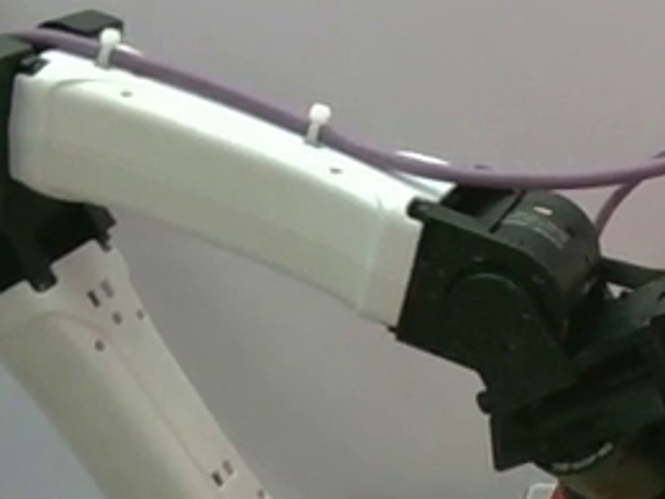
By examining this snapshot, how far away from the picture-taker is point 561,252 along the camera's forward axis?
393 mm

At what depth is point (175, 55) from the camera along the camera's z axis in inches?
31.21

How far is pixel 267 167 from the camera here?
42.4cm

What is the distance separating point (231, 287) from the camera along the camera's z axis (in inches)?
31.94

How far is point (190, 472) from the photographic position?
1.635ft

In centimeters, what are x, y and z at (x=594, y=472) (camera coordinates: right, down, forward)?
(10.3, 8.7, 42.1)

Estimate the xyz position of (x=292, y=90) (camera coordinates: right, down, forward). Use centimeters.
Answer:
(-2.4, -11.0, 80.5)

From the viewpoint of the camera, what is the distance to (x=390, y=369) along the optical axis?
840 millimetres

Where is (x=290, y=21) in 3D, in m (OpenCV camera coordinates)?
(-0.025, -0.154, 0.787)

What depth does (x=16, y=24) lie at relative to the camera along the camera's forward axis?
780 millimetres

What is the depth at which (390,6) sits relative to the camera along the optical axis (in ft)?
2.576

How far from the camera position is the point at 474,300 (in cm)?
39.8
